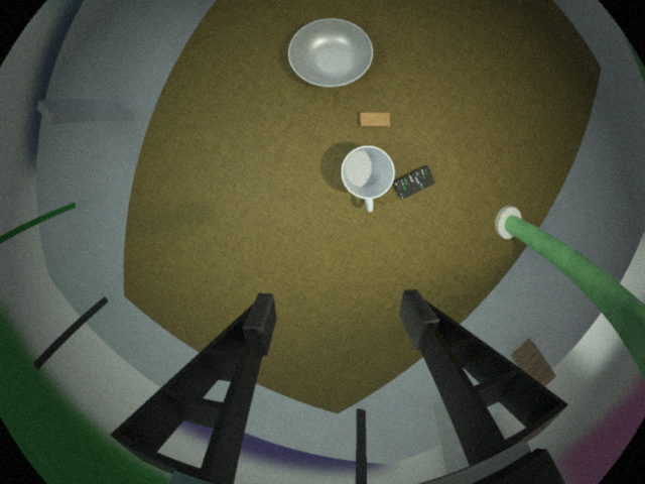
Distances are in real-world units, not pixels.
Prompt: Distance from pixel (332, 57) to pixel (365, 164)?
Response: About 257 millimeters

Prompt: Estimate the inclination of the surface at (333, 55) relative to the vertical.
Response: About 90 degrees

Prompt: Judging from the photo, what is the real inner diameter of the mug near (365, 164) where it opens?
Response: About 92 millimeters

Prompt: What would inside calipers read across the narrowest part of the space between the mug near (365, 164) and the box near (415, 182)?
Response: About 27 millimeters

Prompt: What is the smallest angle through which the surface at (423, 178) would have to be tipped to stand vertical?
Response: About 90 degrees

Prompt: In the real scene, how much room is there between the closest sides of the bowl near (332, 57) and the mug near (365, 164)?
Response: About 131 millimeters

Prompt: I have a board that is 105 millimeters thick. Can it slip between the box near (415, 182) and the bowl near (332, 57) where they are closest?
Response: Yes

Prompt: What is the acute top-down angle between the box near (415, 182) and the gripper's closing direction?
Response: About 29 degrees

